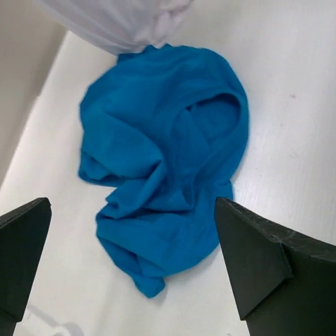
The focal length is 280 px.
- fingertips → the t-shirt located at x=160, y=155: 0.224 meters
